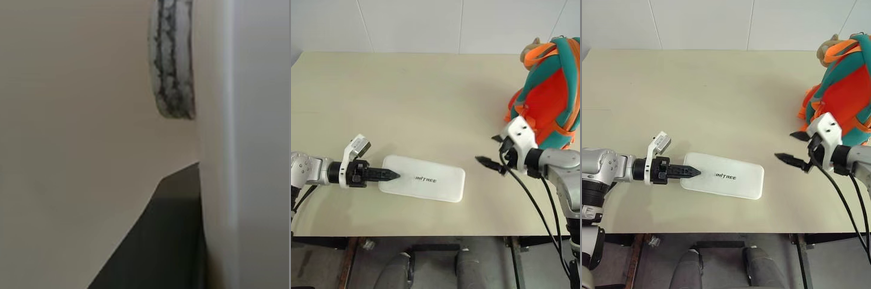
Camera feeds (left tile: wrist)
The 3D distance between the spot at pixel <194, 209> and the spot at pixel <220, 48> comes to 23 millimeters.
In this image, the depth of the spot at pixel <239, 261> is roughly 62 millimeters.
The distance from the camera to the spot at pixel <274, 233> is 59 millimeters.
